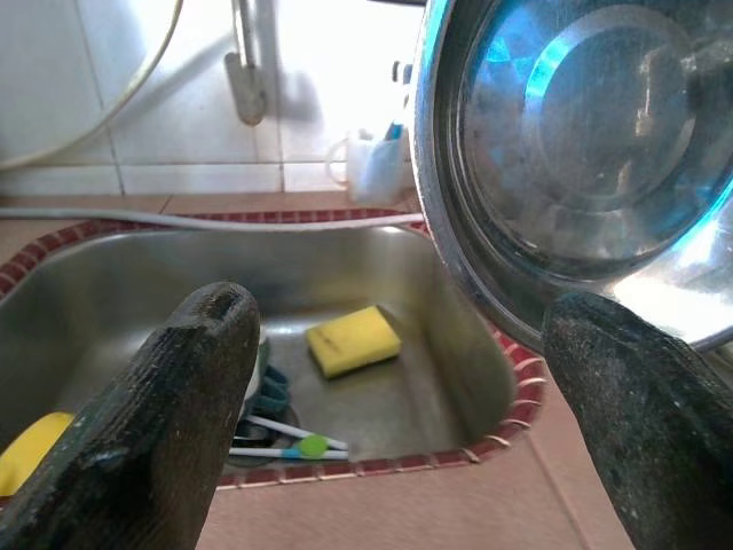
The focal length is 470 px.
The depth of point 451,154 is 14 cm.
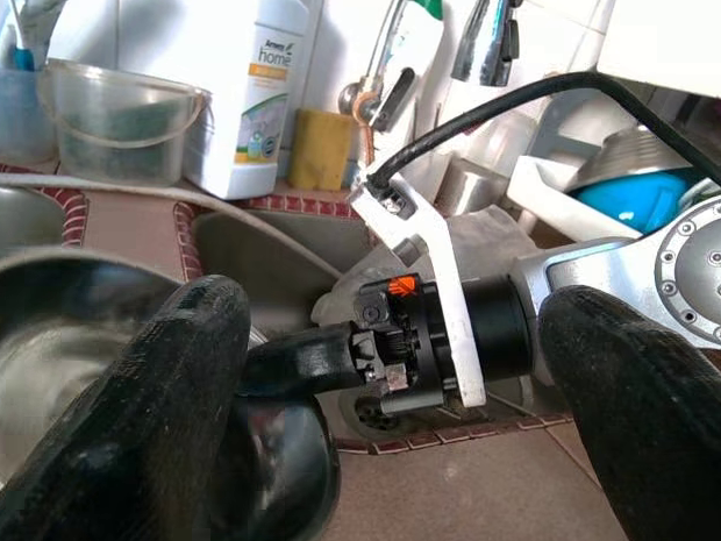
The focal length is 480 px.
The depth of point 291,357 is 20 cm.
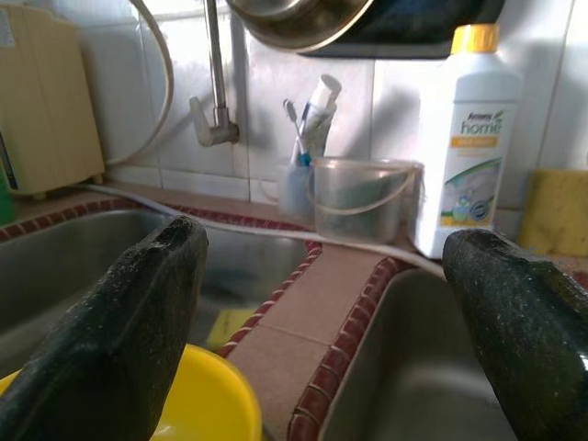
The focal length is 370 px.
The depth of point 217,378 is 17 cm.
